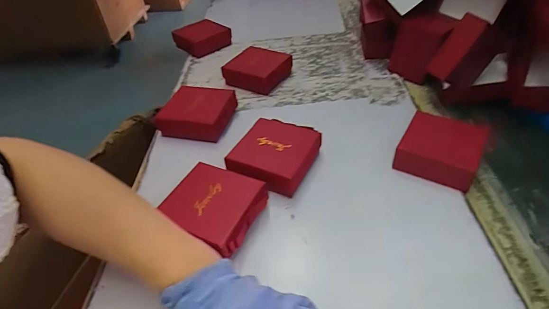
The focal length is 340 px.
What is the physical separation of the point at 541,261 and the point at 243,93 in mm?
455

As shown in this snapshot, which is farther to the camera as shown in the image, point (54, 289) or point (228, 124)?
point (54, 289)

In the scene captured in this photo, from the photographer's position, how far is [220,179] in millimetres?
380

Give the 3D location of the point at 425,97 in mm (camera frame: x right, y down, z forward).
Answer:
(237, -90, 528)

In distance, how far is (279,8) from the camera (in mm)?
999

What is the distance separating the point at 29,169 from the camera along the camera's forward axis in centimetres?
26.8

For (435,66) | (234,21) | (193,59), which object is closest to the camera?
(435,66)

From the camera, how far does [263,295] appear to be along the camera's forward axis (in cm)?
25.5

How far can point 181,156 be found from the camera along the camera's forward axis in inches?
18.73

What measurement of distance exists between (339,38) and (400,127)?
0.957ft

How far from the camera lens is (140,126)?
986 millimetres

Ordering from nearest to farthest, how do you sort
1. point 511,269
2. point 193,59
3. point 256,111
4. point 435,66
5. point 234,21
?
point 511,269, point 435,66, point 256,111, point 193,59, point 234,21

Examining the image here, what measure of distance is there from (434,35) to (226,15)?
791 millimetres

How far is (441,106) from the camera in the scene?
514 millimetres

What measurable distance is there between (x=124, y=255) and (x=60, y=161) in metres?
0.100

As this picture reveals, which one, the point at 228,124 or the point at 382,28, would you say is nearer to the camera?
the point at 228,124

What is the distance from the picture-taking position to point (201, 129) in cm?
46.8

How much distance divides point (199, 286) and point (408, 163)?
0.890ft

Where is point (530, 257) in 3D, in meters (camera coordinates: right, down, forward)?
(0.242, 0.097, 0.317)

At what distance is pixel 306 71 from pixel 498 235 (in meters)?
0.406

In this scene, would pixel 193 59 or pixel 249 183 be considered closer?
pixel 249 183

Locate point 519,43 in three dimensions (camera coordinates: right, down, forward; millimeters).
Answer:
(351, -159, 479)

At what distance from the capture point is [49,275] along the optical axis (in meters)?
0.713
